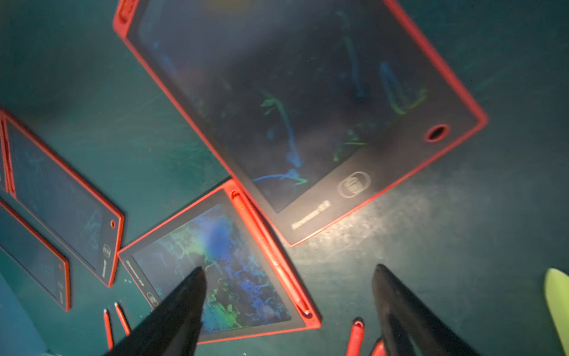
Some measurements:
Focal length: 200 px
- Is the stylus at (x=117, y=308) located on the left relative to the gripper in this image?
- Yep
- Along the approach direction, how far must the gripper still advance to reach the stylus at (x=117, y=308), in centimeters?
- In the gripper's forward direction, the gap from the tips to the stylus at (x=117, y=308) measures 12.0 cm.
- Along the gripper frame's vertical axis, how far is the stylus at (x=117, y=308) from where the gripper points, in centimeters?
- In the wrist camera image, the vertical offset of the stylus at (x=117, y=308) from the gripper's pointing line is 22.6 cm down.
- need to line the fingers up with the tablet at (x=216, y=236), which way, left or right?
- Relative to my fingers, the tablet at (x=216, y=236) is on my left.
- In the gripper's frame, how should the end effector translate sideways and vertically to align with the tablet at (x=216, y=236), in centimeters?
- To center the tablet at (x=216, y=236) on the tool axis, the gripper moves 7.1 cm left and 5.2 cm down.
